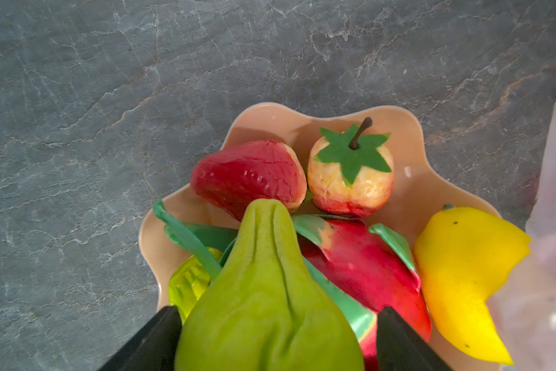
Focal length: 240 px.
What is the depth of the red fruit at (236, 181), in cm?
14.4
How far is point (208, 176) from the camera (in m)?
0.129
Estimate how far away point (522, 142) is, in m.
0.235
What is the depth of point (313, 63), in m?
0.224
